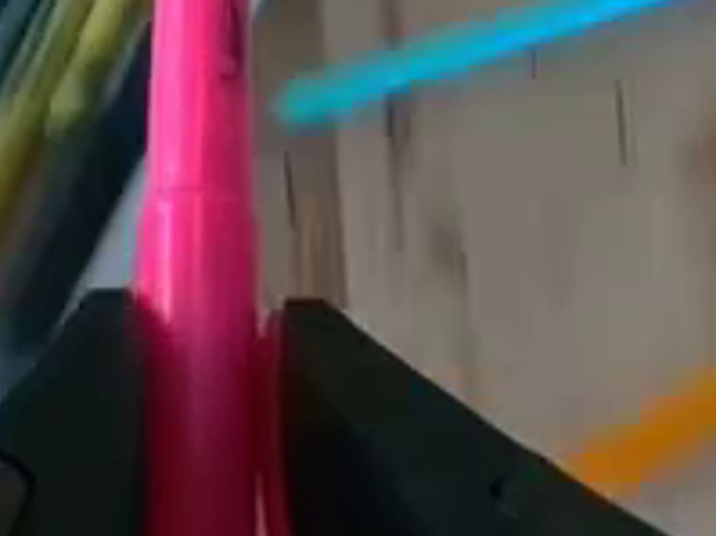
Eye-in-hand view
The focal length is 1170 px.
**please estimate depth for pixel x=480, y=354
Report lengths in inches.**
Its depth is about 7.4 in.

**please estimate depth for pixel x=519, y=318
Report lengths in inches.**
Its depth is about 7.4 in.

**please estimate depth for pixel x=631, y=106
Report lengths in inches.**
Its depth is about 7.9 in.

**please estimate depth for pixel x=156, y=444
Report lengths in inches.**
Its depth is about 3.7 in.

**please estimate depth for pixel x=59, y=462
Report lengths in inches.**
Its depth is about 2.9 in.

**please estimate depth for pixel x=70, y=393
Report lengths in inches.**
Its depth is about 3.3 in.

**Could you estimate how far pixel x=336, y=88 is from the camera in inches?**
Depth: 7.8 in.

